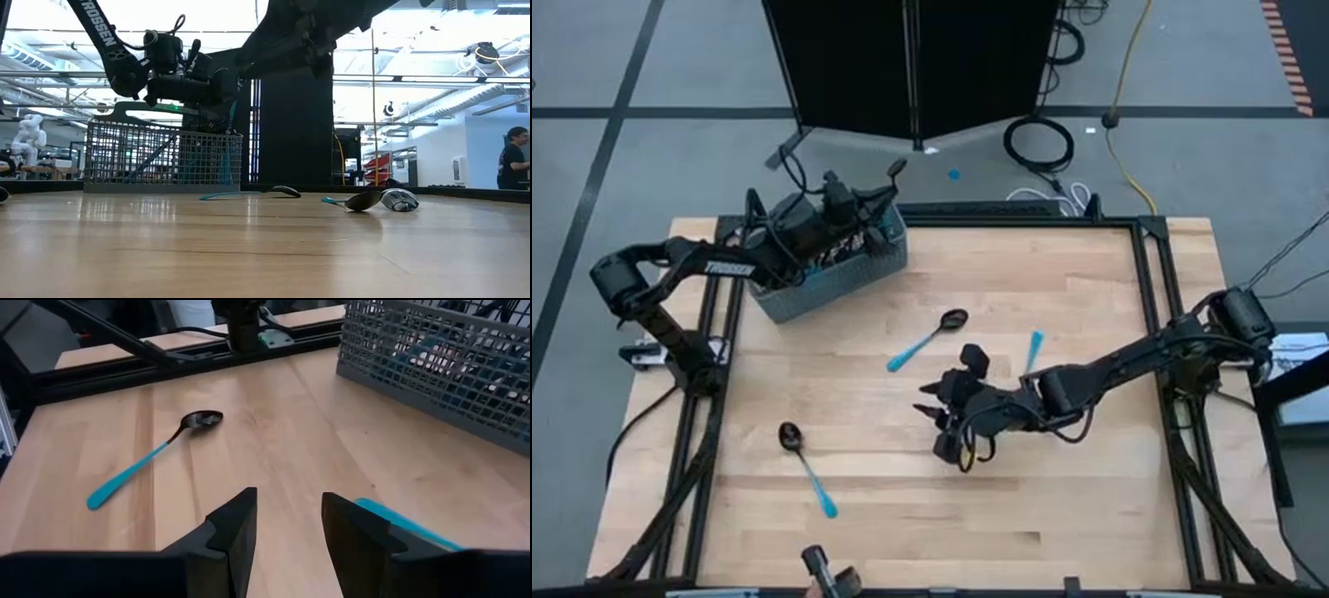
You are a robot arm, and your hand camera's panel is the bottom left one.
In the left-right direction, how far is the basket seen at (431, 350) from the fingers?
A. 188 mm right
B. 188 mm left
A
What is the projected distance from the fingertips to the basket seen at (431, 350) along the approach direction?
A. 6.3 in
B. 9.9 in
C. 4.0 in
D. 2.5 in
B
